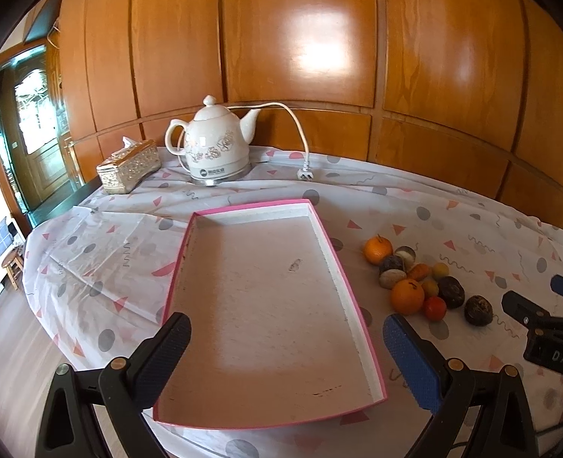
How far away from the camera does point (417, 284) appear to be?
0.219 meters

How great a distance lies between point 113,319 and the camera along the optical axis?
0.219m

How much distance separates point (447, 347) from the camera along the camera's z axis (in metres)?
0.181

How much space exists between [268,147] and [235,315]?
1.519 feet

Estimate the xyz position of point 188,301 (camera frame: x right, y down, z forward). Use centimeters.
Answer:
(-10.9, 8.3, 24.6)

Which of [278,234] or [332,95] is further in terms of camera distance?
[332,95]

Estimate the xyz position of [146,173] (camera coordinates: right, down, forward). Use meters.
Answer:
(-0.393, -0.169, 0.580)

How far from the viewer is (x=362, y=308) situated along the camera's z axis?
235 millimetres

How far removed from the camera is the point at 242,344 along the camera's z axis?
0.665ft

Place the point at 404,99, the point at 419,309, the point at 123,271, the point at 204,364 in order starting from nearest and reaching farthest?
the point at 204,364 < the point at 419,309 < the point at 123,271 < the point at 404,99

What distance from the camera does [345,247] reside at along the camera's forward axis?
1.039 ft

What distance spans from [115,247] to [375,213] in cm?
47.7

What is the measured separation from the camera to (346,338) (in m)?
0.203

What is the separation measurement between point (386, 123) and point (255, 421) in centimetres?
57.6

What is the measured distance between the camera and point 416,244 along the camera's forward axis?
32.6 cm

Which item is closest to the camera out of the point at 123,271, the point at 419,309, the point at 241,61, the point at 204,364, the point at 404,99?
the point at 204,364

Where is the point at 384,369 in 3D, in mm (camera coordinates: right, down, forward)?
(99, 133, 175)

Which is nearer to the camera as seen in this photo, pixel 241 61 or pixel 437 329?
pixel 437 329

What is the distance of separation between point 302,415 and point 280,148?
567 millimetres

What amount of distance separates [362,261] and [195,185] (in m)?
0.399

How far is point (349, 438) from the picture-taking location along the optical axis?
4.91 inches

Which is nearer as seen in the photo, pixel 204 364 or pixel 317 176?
pixel 204 364

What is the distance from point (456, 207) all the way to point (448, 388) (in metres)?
0.451
